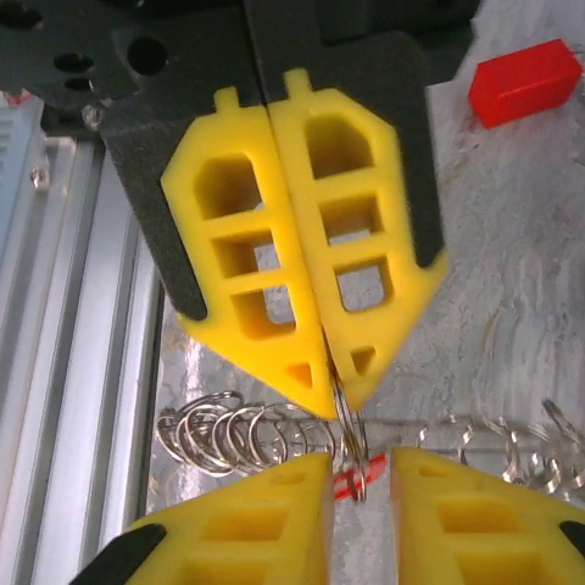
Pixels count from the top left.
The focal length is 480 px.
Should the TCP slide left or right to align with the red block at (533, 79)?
right
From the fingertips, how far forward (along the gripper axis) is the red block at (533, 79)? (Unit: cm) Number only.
24.4
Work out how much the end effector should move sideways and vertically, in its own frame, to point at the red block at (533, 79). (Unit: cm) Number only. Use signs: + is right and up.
[10.6, 6.7]
